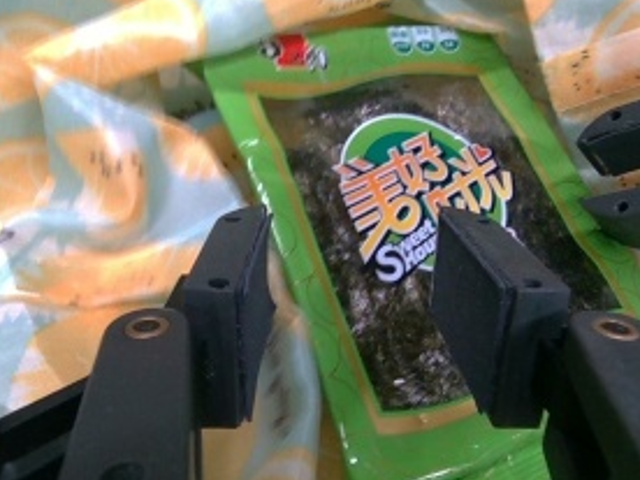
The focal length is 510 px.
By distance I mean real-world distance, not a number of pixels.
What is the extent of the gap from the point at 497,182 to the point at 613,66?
1.97 inches

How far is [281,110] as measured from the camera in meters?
0.15

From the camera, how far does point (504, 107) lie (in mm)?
160

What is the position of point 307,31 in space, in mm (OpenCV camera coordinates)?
(-4, -64, 156)

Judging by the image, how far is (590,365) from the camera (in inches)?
2.54

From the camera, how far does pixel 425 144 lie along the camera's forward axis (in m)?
0.15

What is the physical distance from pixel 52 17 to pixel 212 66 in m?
0.04

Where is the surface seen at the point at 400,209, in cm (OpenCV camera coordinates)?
(2.2, -0.8, 14.1)

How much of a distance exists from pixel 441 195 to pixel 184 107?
0.257ft

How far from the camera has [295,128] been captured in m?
0.15

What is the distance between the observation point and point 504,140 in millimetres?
156

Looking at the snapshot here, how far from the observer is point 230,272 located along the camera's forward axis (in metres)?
0.08

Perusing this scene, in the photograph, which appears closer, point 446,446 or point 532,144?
point 446,446

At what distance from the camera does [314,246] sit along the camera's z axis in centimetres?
13.0

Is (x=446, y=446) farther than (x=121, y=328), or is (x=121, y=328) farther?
(x=446, y=446)

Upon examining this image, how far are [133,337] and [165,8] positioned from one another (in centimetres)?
10.3

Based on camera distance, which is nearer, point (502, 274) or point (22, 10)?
point (502, 274)

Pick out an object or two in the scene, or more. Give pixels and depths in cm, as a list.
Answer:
- green seaweed snack packet (404, 202): 14.2 cm
